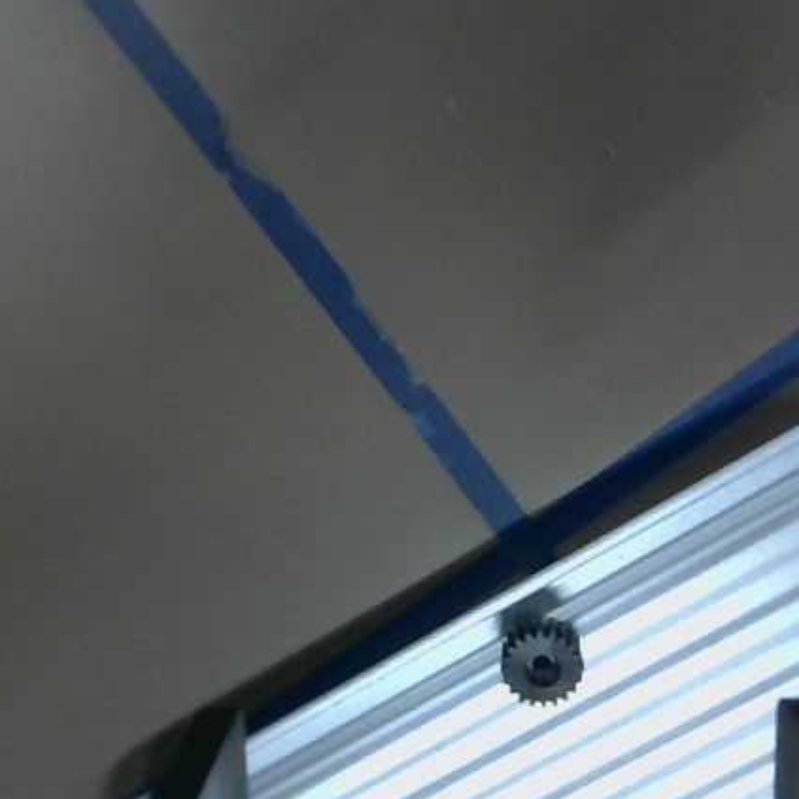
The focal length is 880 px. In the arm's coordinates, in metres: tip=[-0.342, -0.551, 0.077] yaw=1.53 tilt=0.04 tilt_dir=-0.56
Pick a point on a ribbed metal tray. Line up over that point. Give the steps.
Ribbed metal tray: at (739, 599)
Going straight down, the gripper lands at: (489, 571)
Offset right in the picture: about 0.069 m
Offset up in the picture: about -0.008 m
Picture right, in the arm's axes = (cos(yaw), sin(yaw)) = (cos(1.53), sin(1.53)) = (0.041, 0.999)
Picture up, in the arm's axes = (-sin(yaw), cos(yaw)) = (-0.999, 0.041)
Move = offset right * picture right + offset up * picture up = 0.069 * (0.041, 0.999) + (-0.008) * (-0.999, 0.041) = (0.011, 0.069) m
New position = tip + move = (-0.342, -0.551) + (0.011, 0.069) = (-0.331, -0.482) m
Length of the move = sqrt(0.011^2 + 0.069^2) = 0.070 m
Already lined up (within 0.02 m)? 0.070 >= 0.02, so no
